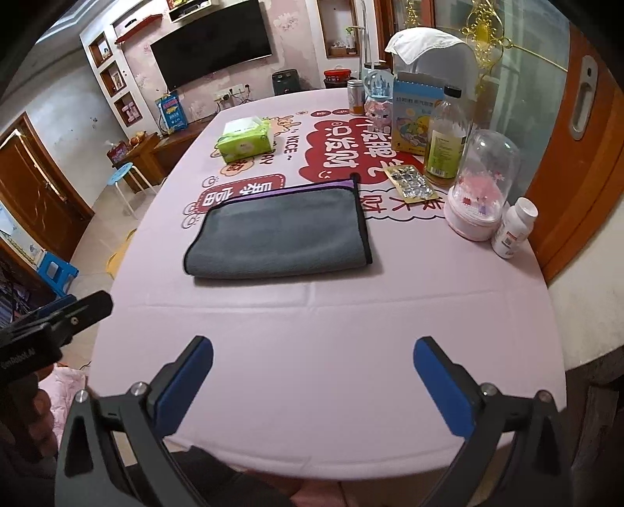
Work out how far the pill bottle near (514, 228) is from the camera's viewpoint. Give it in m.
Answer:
0.26
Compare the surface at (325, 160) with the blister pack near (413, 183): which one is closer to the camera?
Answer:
blister pack near (413, 183)
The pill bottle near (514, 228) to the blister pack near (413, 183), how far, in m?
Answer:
0.22
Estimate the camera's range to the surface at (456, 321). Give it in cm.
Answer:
28
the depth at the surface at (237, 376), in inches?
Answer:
11
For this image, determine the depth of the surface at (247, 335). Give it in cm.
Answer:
31
